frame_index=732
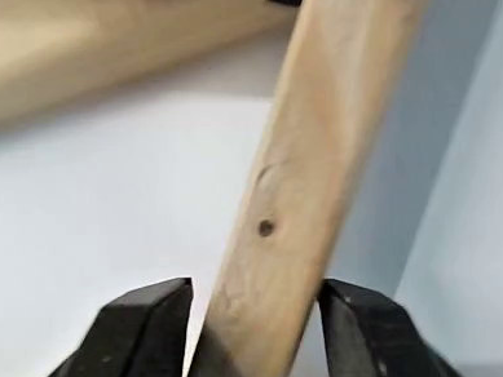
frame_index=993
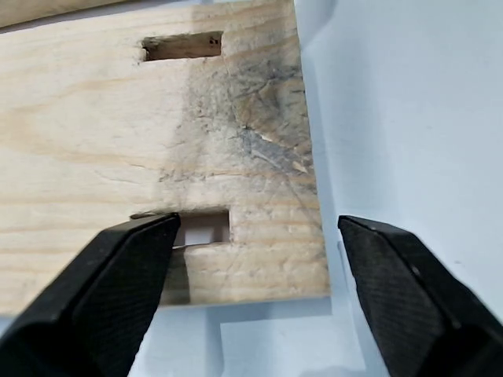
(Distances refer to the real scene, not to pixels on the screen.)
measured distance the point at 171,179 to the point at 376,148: 0.102 meters
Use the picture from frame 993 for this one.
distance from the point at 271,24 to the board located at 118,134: 0.084 meters
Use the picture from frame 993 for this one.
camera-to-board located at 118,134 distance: 0.101 meters
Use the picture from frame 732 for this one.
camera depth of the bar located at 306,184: 0.081 meters
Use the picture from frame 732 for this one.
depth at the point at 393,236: 0.104 meters
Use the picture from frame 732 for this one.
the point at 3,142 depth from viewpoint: 0.151 meters
